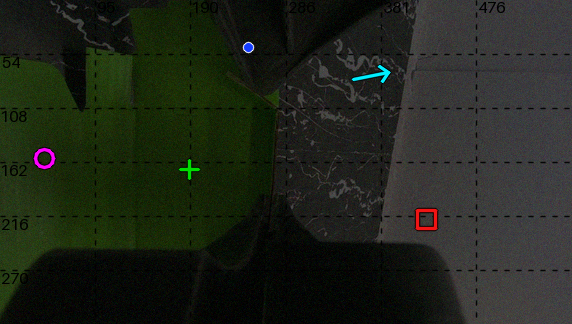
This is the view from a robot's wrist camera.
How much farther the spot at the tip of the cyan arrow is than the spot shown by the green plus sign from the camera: 0.30 metres.
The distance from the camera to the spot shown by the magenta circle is 0.14 metres.
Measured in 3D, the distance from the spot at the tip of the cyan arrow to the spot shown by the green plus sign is 0.39 metres.
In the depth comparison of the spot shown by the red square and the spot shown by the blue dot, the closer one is the spot shown by the blue dot.
